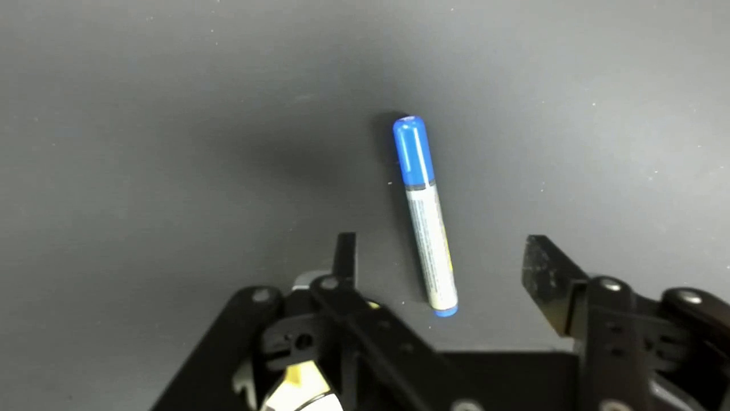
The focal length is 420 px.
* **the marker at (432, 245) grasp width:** 0.8 in.
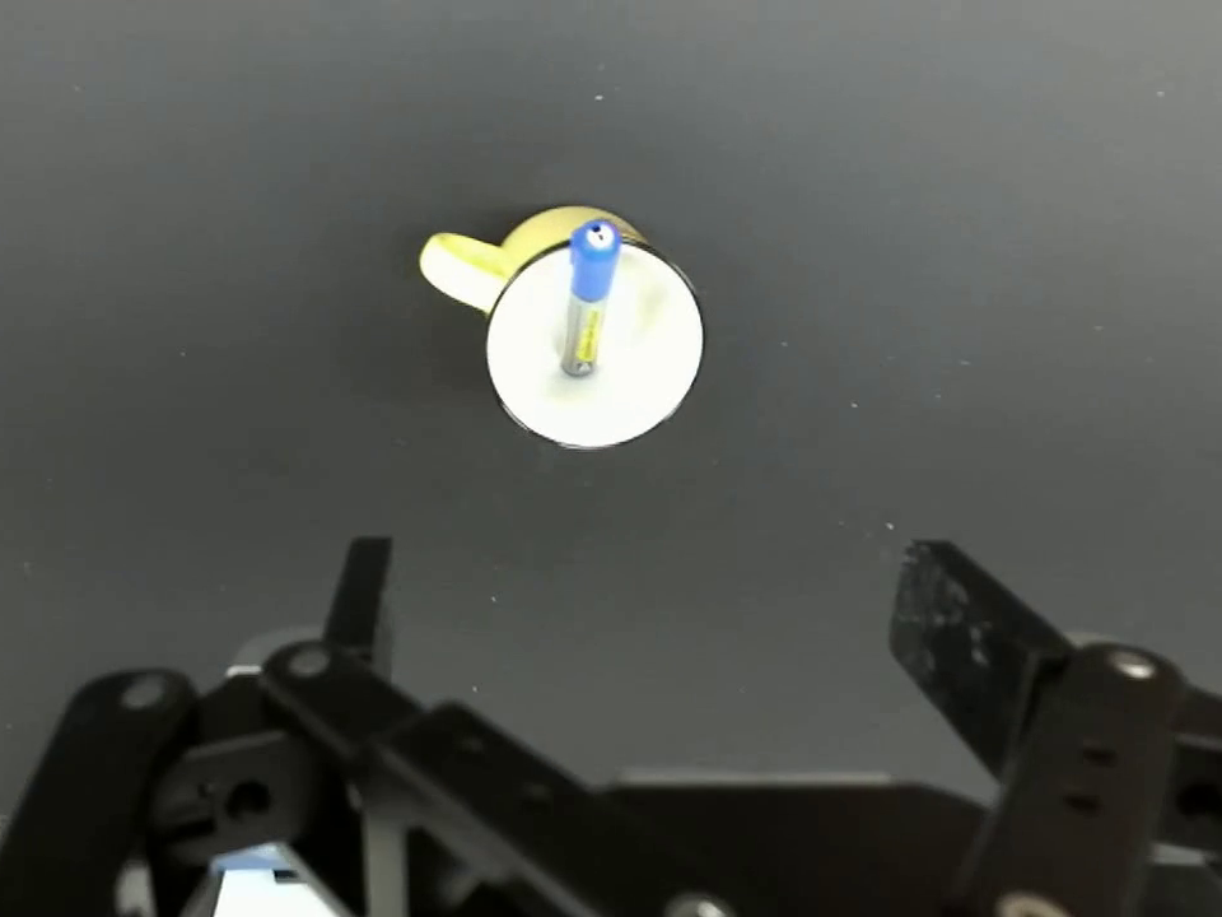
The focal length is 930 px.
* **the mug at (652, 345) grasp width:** 3.4 in.
